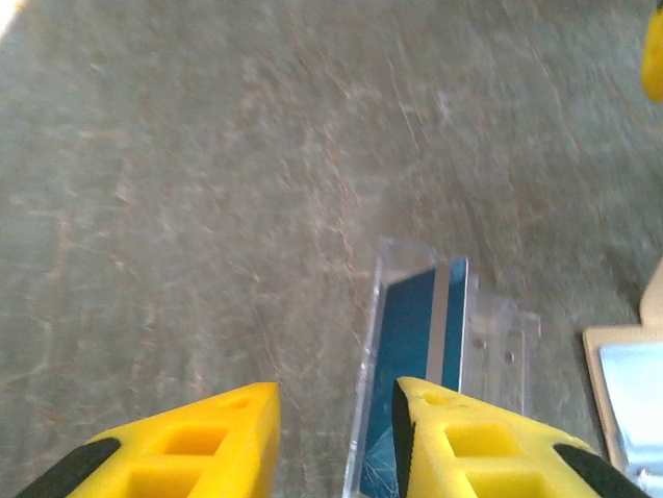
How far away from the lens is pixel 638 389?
0.232 metres

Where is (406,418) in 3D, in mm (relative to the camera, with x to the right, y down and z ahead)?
(14, 32, 76)

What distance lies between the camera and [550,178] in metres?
0.292

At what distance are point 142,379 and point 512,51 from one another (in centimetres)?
36.8

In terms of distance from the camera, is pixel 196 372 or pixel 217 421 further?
pixel 196 372

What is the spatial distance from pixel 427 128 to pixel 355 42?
0.102 m

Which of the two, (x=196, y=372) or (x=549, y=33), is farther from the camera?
(x=549, y=33)

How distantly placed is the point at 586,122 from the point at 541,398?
0.210 m

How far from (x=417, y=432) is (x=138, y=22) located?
0.399m

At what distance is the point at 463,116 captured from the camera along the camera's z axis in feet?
1.022

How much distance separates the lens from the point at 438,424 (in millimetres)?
69

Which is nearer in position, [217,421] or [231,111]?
[217,421]

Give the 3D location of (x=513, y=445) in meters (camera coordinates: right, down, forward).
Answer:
(0.029, 0.031, 0.064)

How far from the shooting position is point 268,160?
29.4 cm

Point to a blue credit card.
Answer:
(415, 322)

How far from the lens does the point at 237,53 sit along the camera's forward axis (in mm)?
333

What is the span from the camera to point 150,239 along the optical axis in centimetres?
27.0

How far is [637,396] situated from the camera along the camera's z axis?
0.231 metres
